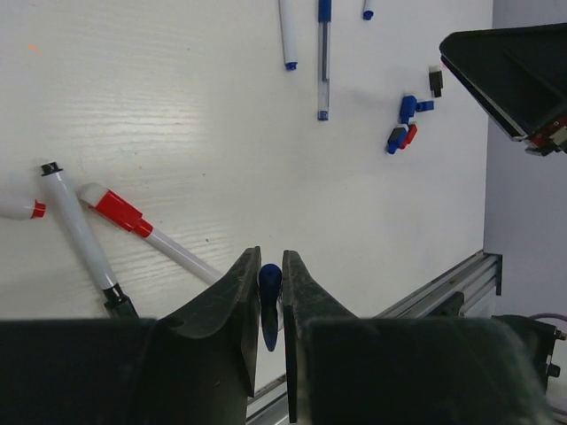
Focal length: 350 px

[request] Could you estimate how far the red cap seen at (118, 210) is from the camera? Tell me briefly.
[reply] About 18.7 centimeters from the camera.
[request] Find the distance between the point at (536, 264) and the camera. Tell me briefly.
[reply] 67.3 centimeters from the camera.
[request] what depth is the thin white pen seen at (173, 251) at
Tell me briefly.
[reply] It's about 22.1 centimeters away.
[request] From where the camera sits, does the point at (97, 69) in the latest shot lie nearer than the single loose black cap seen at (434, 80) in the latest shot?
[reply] yes
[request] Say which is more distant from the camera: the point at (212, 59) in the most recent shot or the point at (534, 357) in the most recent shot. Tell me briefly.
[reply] The point at (534, 357) in the most recent shot is more distant.
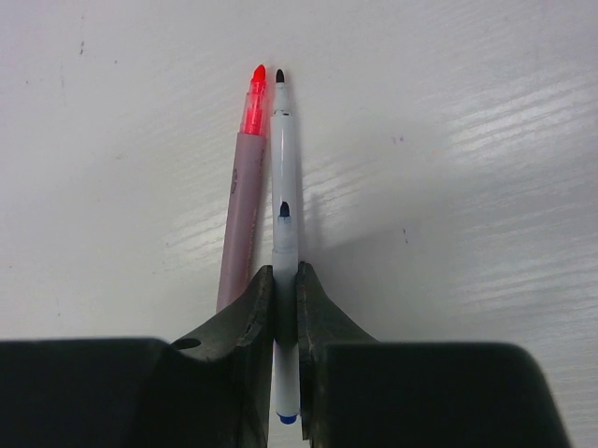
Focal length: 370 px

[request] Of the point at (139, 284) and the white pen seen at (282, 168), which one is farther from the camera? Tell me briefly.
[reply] I'd go with the point at (139, 284).
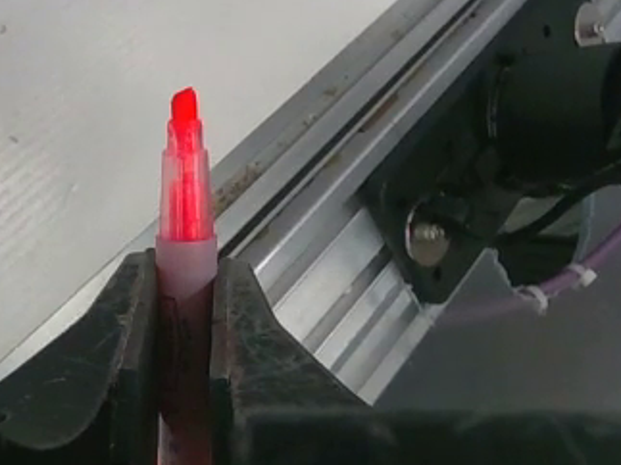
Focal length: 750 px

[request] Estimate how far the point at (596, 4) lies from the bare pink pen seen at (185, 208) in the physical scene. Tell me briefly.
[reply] roughly 38.1 centimeters
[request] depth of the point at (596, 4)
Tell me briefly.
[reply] Roughly 44.1 centimeters from the viewpoint.
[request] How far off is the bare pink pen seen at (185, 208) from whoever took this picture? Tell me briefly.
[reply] Close to 13.2 centimeters.
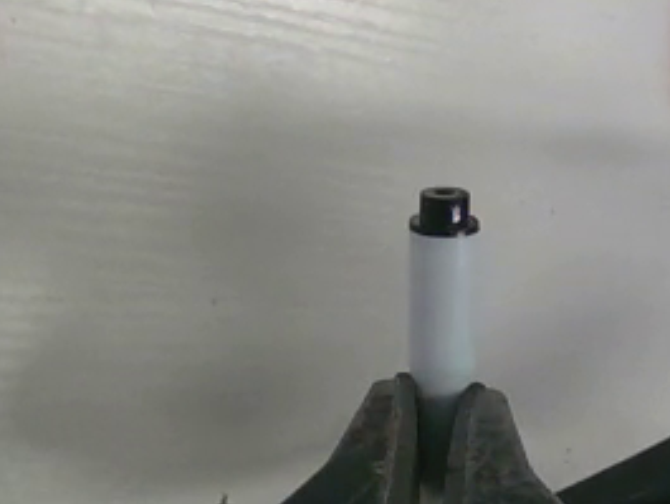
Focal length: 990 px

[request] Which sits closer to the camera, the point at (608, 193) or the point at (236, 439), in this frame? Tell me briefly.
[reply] I'd say the point at (236, 439).
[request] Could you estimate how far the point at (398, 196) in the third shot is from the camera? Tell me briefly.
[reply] About 32.0 centimeters.
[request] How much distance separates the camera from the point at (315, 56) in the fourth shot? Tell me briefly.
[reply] The point at (315, 56) in the fourth shot sits about 24.4 centimeters away.
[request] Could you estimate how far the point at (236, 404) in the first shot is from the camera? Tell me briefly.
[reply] About 7.3 centimeters.
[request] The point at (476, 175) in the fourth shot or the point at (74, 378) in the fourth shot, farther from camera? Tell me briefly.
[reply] The more distant is the point at (476, 175) in the fourth shot.
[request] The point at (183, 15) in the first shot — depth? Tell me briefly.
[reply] Looks like 21.3 centimeters.
